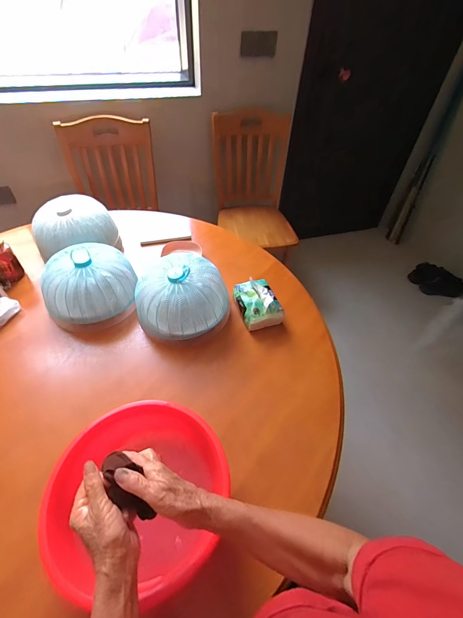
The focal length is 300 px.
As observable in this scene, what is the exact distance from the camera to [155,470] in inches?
15.18

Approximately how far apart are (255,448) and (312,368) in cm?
22.7

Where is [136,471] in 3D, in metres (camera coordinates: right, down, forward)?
(-0.118, 0.202, 0.377)

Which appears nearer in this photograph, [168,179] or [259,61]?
[259,61]

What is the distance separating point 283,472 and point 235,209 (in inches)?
57.13

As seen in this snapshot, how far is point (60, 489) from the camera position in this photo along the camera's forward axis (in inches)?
18.58

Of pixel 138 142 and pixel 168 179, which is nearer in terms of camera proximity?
pixel 138 142

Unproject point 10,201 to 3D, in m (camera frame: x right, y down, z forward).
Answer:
(-1.114, -0.539, 1.528)

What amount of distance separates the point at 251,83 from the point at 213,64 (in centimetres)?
18.9

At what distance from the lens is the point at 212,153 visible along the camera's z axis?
5.208 ft

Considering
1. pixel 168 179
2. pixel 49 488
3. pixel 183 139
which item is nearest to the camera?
pixel 49 488

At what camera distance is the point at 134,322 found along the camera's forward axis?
0.792 meters

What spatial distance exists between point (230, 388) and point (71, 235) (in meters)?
0.628

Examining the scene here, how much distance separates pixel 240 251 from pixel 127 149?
87.3cm

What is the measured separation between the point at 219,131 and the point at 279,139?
321mm

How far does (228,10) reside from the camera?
48.81 inches

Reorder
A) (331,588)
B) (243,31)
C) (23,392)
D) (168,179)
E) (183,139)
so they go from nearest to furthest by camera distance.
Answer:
(331,588), (23,392), (243,31), (183,139), (168,179)

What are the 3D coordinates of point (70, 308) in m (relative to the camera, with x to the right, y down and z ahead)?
(-0.389, -0.002, 0.732)

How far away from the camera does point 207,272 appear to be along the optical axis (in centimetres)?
76.7

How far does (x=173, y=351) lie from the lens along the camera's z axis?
2.439 feet

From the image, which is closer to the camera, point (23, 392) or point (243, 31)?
point (23, 392)

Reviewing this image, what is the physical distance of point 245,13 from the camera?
1255 mm

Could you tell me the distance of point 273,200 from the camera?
1771 millimetres
